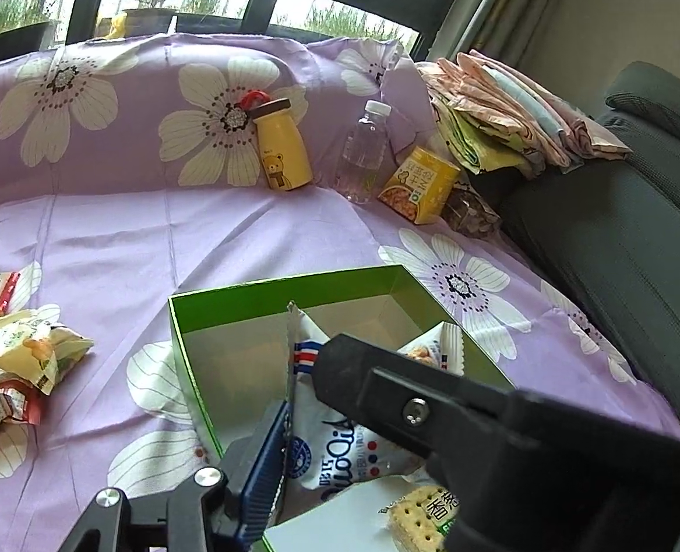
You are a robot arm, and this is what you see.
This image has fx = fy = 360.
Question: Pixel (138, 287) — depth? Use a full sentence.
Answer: The distance from the camera to pixel (138, 287) is 29.8 cm.

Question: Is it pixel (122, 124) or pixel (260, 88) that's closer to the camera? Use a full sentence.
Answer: Between pixel (122, 124) and pixel (260, 88), the one more in the foreground is pixel (122, 124).

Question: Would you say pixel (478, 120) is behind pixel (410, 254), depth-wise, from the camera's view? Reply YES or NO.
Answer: YES

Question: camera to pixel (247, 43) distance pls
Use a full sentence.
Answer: The range from the camera to pixel (247, 43) is 53.6 cm.

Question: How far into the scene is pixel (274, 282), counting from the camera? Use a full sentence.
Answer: From the lens, pixel (274, 282) is about 24.9 cm away.

